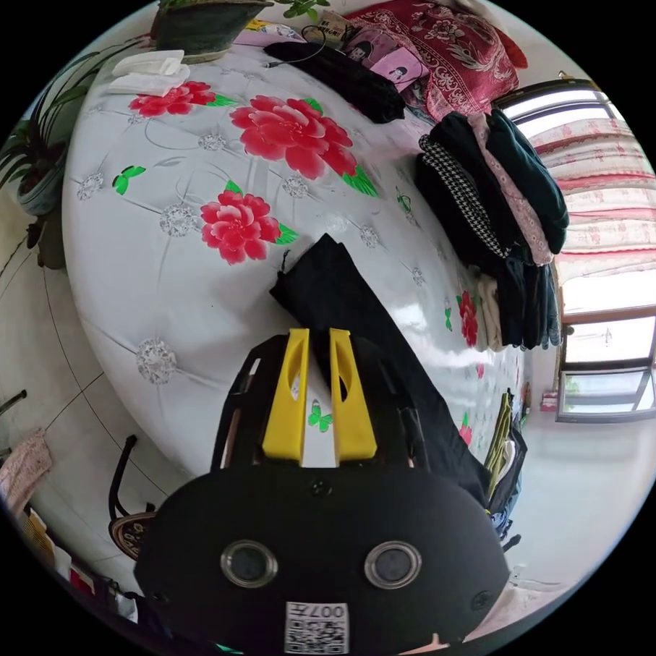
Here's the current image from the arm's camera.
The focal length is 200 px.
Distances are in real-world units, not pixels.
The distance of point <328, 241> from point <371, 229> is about 86 mm.
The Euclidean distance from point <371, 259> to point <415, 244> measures 134 mm.
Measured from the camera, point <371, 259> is 258 mm away.
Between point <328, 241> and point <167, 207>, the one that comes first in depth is point <167, 207>.
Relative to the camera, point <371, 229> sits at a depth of 263 mm.
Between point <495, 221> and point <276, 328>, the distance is 450 mm.
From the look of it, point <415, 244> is 327 mm from the camera.
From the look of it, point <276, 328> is 180 mm from the camera.
